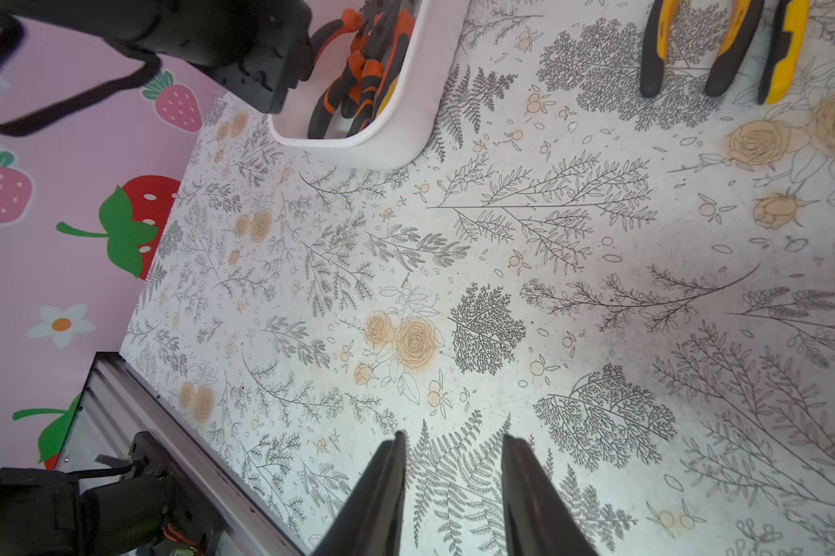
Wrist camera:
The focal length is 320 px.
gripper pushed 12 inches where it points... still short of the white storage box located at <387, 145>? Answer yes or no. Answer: no
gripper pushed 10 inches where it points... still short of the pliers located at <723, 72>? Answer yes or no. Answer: no
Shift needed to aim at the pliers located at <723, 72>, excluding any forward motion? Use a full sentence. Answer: To center the pliers located at <723, 72> on the tool axis, the gripper moves 6.4 inches right and 4.2 inches up.
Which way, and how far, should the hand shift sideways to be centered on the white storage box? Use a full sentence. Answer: Measured left/right from the fingertips, the white storage box sits 2.1 inches left.
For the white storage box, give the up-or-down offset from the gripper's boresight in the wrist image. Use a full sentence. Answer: Viewed through the wrist-mounted camera, the white storage box is displaced vertically from the gripper's boresight by 2.4 inches up.
